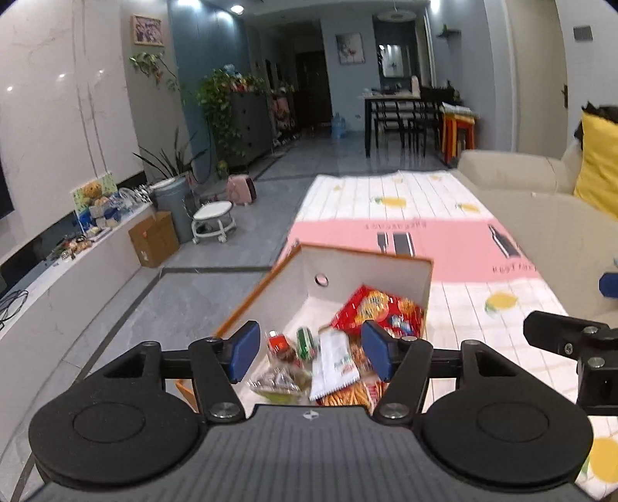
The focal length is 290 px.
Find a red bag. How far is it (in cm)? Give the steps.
Position in the image: (241, 189)
Endpoints: (240, 175), (241, 204)
Span in pixels = √((241 − 240)² + (204 − 175)²) = 29 px
True span ≈ 22.3 cm
Distance from the camera = focal length × true span / span in pixels = 290 × 22.3 / 29 = 223.0 cm
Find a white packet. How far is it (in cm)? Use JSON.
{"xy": [335, 370], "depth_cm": 32.3}
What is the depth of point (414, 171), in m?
2.62
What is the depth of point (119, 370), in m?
0.07
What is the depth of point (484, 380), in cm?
6.4
